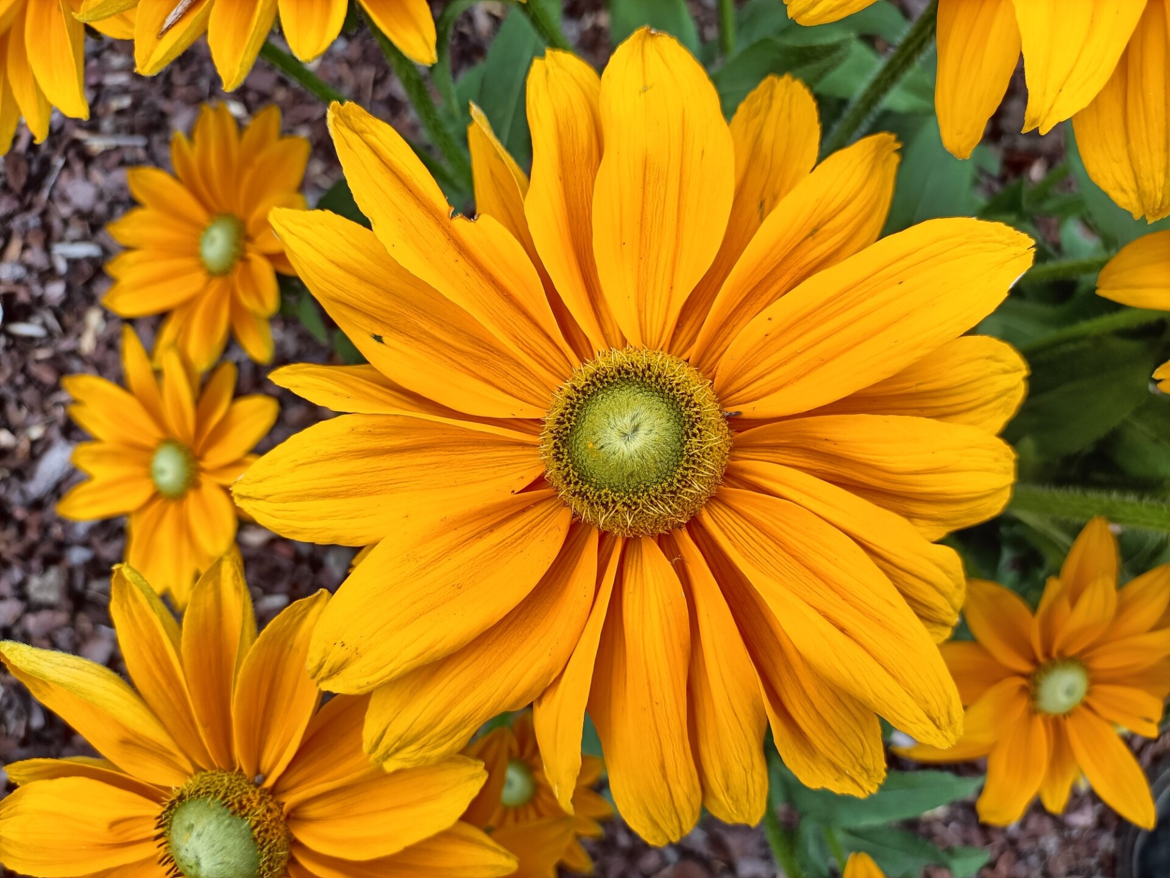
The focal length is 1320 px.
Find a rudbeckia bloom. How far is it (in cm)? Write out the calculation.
Position in the image: (649, 439)
Opposite edges: (480, 123), (843, 790)
Apparent span = sqrt((843 - 480)**2 + (790 - 123)**2) = 759 px
Actual span ~ 9.6 cm
Distance from the camera = focal length * actual span / apparent span = 1320 * 9.6 / 759 = 16.7 cm
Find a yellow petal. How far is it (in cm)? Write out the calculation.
Position in the image: (869, 316)
Opposite edges: (719, 394), (1026, 236)
Apparent span = sqrt((1026 - 719)**2 + (394 - 236)**2) = 345 px
Actual span ~ 4.1 cm
Distance from the camera = focal length * actual span / apparent span = 1320 * 4.1 / 345 = 15.7 cm
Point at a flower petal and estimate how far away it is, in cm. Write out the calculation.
Position in the image: (659, 183)
Opposite edges: (652, 347), (666, 35)
Apparent span = sqrt((666 - 652)**2 + (347 - 35)**2) = 312 px
Actual span ~ 3.8 cm
Distance from the camera = focal length * actual span / apparent span = 1320 * 3.8 / 312 = 16.1 cm
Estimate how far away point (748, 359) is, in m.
0.17
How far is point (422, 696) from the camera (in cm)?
16.7
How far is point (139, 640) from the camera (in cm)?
19.0
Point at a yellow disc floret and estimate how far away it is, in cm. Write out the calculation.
Position in the image: (634, 441)
Opposite edges: (604, 528), (665, 352)
Apparent span = sqrt((665 - 604)**2 + (528 - 352)**2) = 186 px
Actual span ~ 2.4 cm
Distance from the camera = focal length * actual span / apparent span = 1320 * 2.4 / 186 = 17.0 cm
